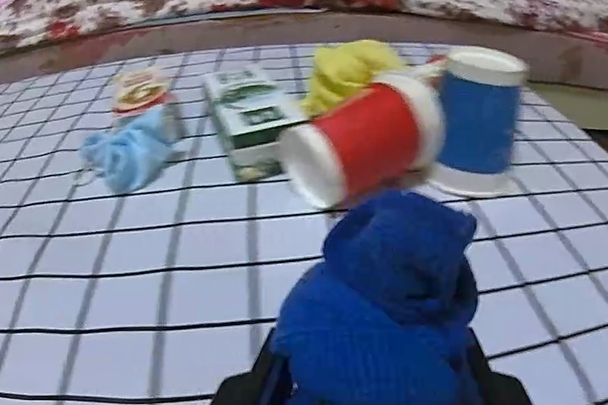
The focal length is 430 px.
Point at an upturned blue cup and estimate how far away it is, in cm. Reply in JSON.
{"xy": [481, 127], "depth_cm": 24.8}
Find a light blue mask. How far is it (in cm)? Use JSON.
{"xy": [132, 156], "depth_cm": 25.4}
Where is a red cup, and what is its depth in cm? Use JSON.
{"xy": [368, 141], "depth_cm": 23.1}
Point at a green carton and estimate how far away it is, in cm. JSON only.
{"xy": [248, 113], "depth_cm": 27.2}
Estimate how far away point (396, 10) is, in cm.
58.7
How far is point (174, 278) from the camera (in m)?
0.202
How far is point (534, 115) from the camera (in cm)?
39.3
